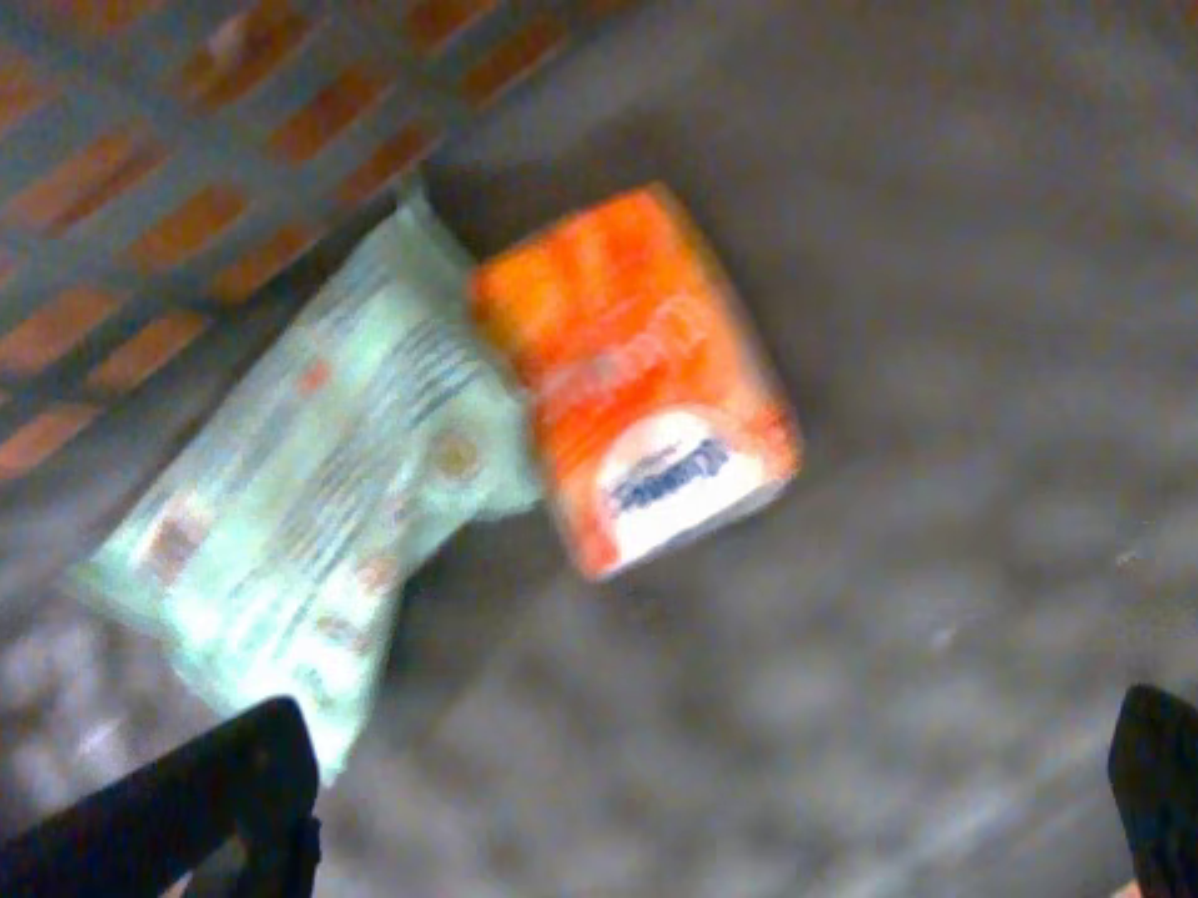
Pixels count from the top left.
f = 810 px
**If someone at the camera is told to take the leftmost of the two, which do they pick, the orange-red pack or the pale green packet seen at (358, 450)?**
the pale green packet

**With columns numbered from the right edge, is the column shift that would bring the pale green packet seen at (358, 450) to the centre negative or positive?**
negative

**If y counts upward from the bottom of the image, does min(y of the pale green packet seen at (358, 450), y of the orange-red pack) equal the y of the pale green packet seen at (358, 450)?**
yes

